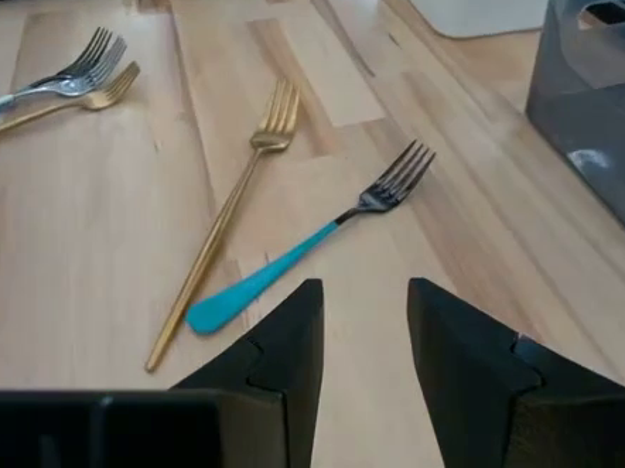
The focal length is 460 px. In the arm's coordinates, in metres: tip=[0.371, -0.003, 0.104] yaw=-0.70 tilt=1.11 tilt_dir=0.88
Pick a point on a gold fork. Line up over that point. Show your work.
Gold fork: pixel (270, 140)
Spot straight below the gripper: (357, 444)
Gap right in the image ≈ -0.052 m
Gap up in the image ≈ 0.191 m
Image right, in the arm's axes = (cos(yaw), sin(yaw)) = (cos(-0.70), sin(-0.70)) = (0.765, -0.644)
Image up, in the arm's axes = (-sin(yaw), cos(yaw)) = (0.644, 0.765)
Move = gap right × image right + gap up × image up = -0.052 × (0.765, -0.644) + 0.191 × (0.644, 0.765) = (0.083, 0.180) m
Goal = tip + move = (0.371, -0.003) + (0.083, 0.180) = (0.454, 0.177) m
Length of the move = √(0.083² + 0.180²) = 0.198 m
Lined up before moving (within 0.02 m)? 0.198 ≥ 0.02, so no
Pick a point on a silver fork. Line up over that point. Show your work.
Silver fork: pixel (211, 313)
Spot straight below the gripper: (357, 444)
Gap right in the image ≈ -0.072 m
Gap up in the image ≈ 0.061 m
Image right, in the arm's axes = (cos(yaw), sin(yaw)) = (cos(-0.70), sin(-0.70)) = (0.765, -0.644)
Image up, in the arm's axes = (-sin(yaw), cos(yaw)) = (0.644, 0.765)
Move = gap right × image right + gap up × image up = -0.072 × (0.765, -0.644) + 0.061 × (0.644, 0.765) = (-0.016, 0.093) m
Goal = tip + move = (0.371, -0.003) + (-0.016, 0.093) = (0.355, 0.090) m
Length of the move = √((-0.016)² + 0.093²) = 0.094 m
Lined up before moving (within 0.02 m)? 0.094 ≥ 0.02, so no
